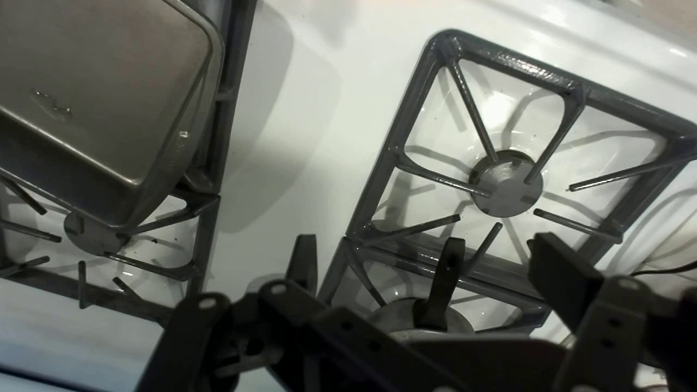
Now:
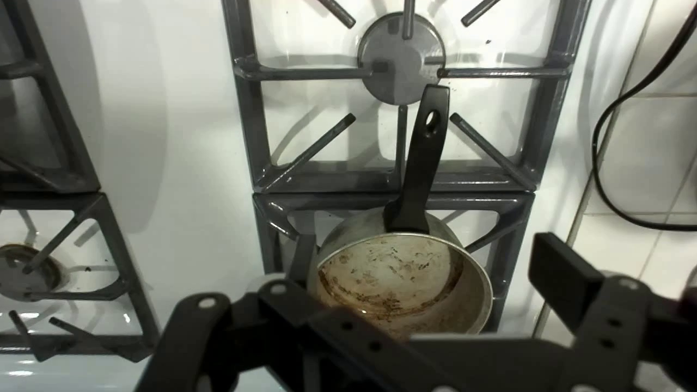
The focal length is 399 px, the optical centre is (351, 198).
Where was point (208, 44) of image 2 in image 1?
[371, 125]
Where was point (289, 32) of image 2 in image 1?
[429, 132]
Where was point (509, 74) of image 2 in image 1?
[583, 231]
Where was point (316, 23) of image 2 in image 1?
[452, 133]
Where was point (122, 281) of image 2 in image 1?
[193, 266]
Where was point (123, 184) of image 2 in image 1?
[240, 195]
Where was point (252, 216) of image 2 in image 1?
[333, 251]
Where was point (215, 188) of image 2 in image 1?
[314, 223]
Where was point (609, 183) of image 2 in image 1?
hidden
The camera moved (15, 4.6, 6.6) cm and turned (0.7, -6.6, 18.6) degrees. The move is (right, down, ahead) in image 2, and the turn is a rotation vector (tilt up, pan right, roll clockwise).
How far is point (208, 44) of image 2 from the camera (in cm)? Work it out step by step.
In image 1: (371, 125)
Lens distortion: small
Corrected for the turn = (371, 125) rotated by (-0.7, 6.6, -18.6) degrees = (393, 119)
Parallax in x = 393 - 208 = 185 px
Pixels from centre = 393 - 351 = 42 px
Depth = (focal length · move right - pixels from centre · move ahead) / parallax = (399 · 15 - 42 · 6.6) / 185 = (5985 - 277.2) / 185 = 5707.8 / 185 = 30.9 cm
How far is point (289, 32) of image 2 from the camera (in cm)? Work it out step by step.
In image 1: (429, 132)
Lens distortion: small
Corrected for the turn = (429, 132) rotated by (-0.7, 6.6, -18.6) degrees = (452, 106)
Parallax in x = 452 - 289 = 163 px
Pixels from centre = 452 - 351 = 101 px
Depth = (focal length · move right - pixels from centre · move ahead) / parallax = (399 · 15 - 101 · 6.6) / 163 = (5985 - 666.6) / 163 = 5318.4 / 163 = 32.6 cm
